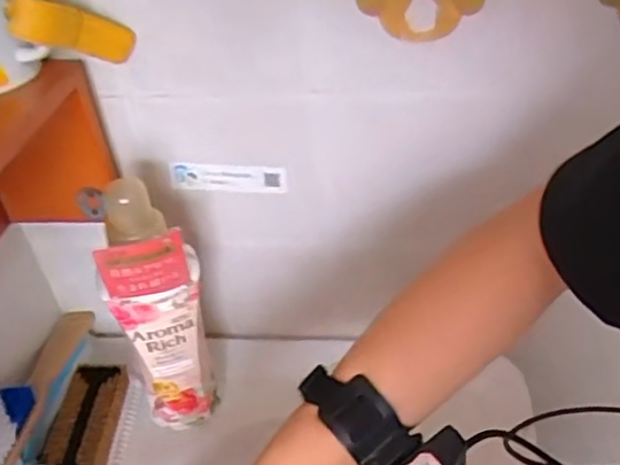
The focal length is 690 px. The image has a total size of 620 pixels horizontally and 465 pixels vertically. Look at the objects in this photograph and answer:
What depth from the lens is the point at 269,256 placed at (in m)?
0.648

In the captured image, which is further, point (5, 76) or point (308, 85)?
point (308, 85)

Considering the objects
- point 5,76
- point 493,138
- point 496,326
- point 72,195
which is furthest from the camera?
point 72,195

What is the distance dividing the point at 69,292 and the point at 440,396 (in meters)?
0.452

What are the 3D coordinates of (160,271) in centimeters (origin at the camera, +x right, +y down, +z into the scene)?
(-11.6, 3.1, 54.0)

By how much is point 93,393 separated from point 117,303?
141 mm

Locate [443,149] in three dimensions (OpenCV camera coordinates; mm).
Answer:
(110, -67, 562)

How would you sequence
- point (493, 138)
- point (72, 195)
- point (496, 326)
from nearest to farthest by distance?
point (496, 326) → point (493, 138) → point (72, 195)

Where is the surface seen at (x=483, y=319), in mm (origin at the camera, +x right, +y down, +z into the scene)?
(105, 53, 407)

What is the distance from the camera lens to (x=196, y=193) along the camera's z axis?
624 millimetres

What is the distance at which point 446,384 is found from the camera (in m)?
0.413

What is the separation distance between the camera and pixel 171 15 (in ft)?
1.749

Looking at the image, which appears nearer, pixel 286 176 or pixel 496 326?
pixel 496 326

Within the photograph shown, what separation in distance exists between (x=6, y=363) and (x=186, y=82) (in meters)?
0.300

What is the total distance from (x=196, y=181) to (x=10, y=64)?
6.98 inches

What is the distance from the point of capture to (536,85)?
520 mm

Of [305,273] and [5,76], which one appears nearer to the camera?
[5,76]

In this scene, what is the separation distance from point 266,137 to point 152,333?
0.622 feet

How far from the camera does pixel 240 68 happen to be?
0.553 m

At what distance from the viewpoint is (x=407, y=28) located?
1.660ft

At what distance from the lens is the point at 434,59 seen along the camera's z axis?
1.715 feet

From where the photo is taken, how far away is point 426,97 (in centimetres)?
53.9

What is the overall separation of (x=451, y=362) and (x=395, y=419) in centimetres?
4.9
